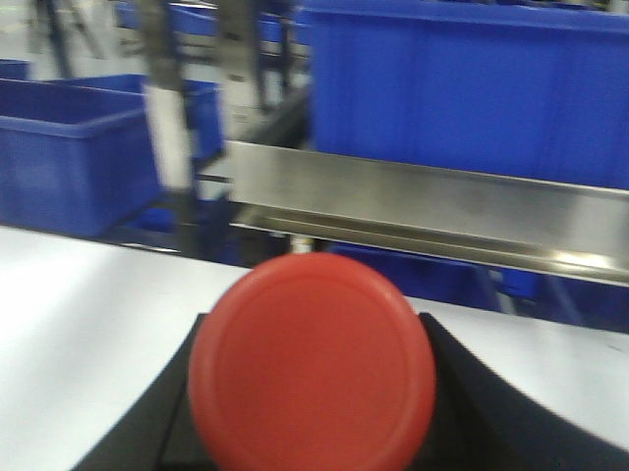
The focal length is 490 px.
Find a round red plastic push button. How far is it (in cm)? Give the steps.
Location: (313, 364)
Opposite edges: (190, 361), (434, 361)
Size in pixels = 434 - 190 = 244 px
Actual size ≈ 4.2 cm
Depth = focal length · actual size / size in pixels = 490 · 4.2 / 244 = 8.4 cm
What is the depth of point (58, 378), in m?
0.47
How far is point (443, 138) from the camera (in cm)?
48.1
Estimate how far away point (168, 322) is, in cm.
53.3
